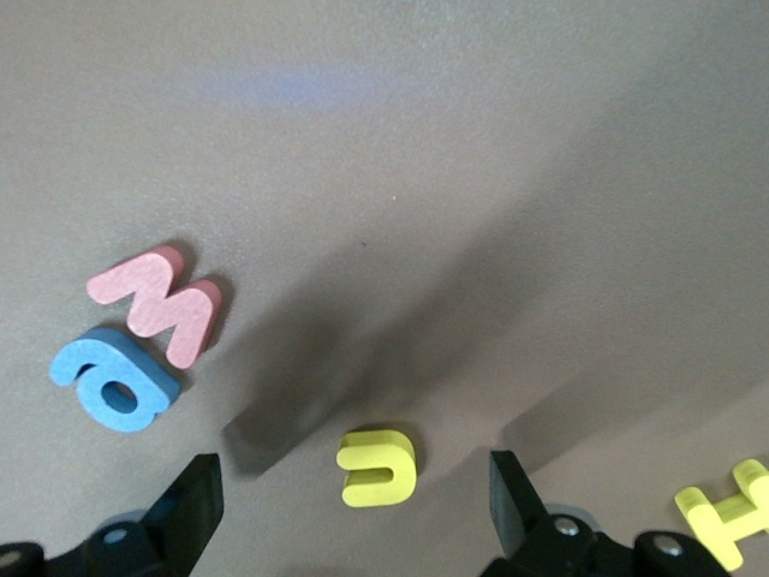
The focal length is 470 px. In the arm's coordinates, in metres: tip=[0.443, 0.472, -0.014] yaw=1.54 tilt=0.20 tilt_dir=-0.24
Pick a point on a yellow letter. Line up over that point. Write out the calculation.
Yellow letter: pixel (377, 465)
Spot straight below the gripper: (356, 459)
Gap right in the image ≈ 0.009 m
Gap up in the image ≈ 0.011 m
Image right, in the arm's axes = (cos(yaw), sin(yaw)) = (cos(1.54), sin(1.54)) = (0.031, 1.000)
Image up, in the arm's axes = (-sin(yaw), cos(yaw)) = (-1.000, 0.031)
Move = gap right * image right + gap up * image up = 0.009 * (0.031, 1.000) + 0.011 * (-1.000, 0.031) = (-0.011, 0.009) m
Target = tip + move = (0.443, 0.472) + (-0.011, 0.009) = (0.432, 0.481) m
Distance to move = sqrt((-0.011)^2 + 0.009^2) = 0.014 m
Lined up before moving (within 0.02 m)? 0.014 < 0.02, so yes
